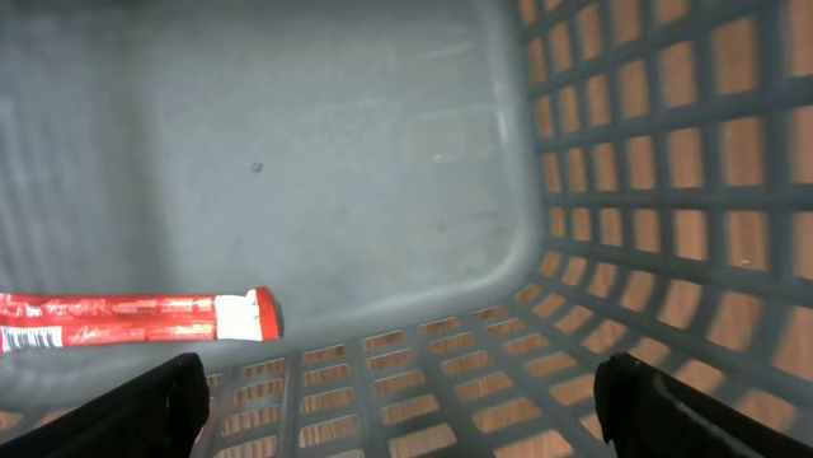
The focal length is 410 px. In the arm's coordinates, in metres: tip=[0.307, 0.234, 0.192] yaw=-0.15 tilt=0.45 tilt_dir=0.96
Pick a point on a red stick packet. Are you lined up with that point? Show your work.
Red stick packet: pixel (127, 318)
Where the gripper would land: (349, 266)
Error right in the picture ≈ -0.128 m
Error up in the picture ≈ -0.028 m
Picture right, in the arm's axes = (cos(yaw), sin(yaw)) = (cos(-0.15), sin(-0.15)) = (0.989, -0.149)
Picture up, in the arm's axes = (-sin(yaw), cos(yaw)) = (0.149, 0.989)
Move = error right · picture right + error up · picture up = -0.128 · (0.989, -0.149) + (-0.028) · (0.149, 0.989) = (-0.131, -0.009) m
Target = tip + move = (0.307, 0.234) + (-0.131, -0.009) = (0.176, 0.225) m
Distance to move = √((-0.131)² + (-0.009)²) = 0.131 m
Lined up (within 0.02 m)? 0.131 ≥ 0.02, so no
